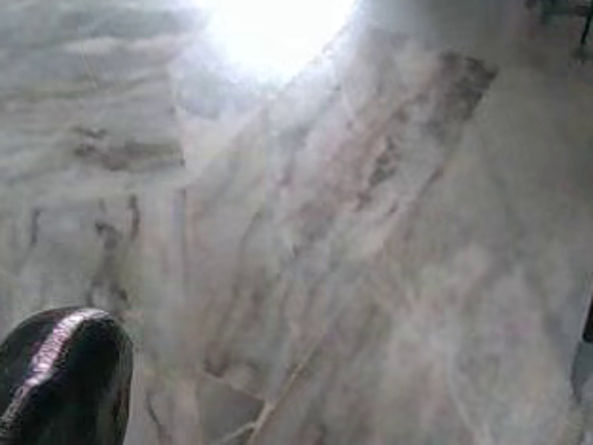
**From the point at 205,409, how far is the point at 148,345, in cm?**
roughly 11.7 cm

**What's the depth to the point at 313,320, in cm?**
roughly 95.5 cm

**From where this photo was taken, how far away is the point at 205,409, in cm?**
roughly 87.5 cm

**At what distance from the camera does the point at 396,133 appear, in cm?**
roughly 119.5 cm

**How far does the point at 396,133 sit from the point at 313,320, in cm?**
roughly 37.5 cm

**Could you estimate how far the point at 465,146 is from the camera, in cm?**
roughly 117.0 cm

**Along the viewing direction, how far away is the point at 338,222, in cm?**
roughly 107.0 cm

